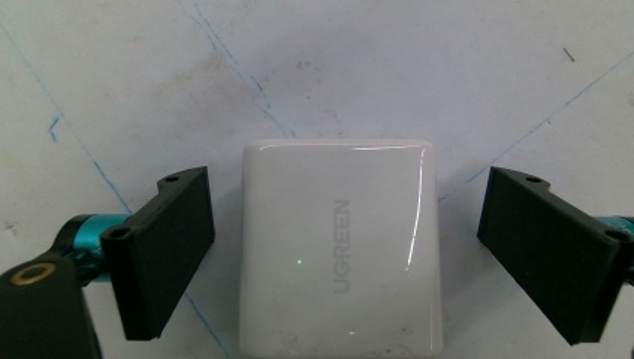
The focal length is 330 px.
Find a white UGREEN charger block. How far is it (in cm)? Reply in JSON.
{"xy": [340, 286], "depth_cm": 7.0}
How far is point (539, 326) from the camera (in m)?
0.10
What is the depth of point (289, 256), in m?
0.07
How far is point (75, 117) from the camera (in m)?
0.10
